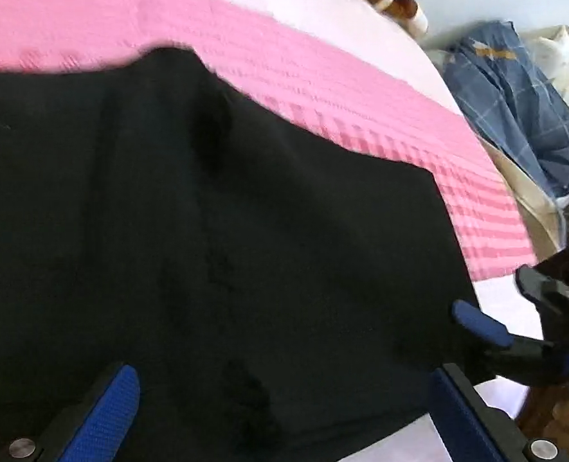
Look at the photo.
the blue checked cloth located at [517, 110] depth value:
829 mm
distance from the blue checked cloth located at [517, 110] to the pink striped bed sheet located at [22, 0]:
998 mm
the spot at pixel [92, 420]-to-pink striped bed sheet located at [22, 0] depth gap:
110 mm
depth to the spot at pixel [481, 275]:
398 mm
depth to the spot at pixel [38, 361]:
116 mm
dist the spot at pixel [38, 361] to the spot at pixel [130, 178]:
90 mm
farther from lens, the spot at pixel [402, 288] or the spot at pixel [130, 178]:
the spot at pixel [402, 288]
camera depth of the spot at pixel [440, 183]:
431 mm
